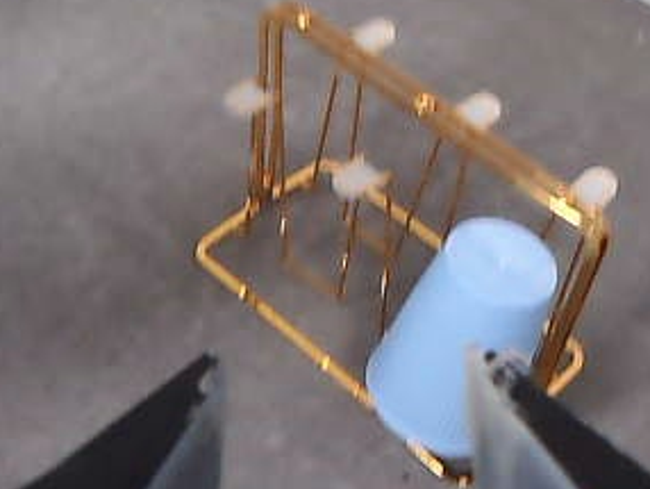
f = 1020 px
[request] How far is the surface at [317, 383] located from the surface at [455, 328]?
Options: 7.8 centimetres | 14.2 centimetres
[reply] 14.2 centimetres
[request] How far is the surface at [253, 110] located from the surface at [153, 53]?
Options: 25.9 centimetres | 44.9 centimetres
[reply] 25.9 centimetres
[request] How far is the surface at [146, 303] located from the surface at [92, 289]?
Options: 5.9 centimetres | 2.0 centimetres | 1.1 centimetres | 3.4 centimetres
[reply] 3.4 centimetres
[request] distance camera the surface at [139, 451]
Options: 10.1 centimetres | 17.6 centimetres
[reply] 10.1 centimetres
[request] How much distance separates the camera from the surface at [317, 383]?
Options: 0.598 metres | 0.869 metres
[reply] 0.598 metres
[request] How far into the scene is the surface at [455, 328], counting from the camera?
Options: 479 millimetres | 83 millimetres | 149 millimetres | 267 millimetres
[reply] 479 millimetres
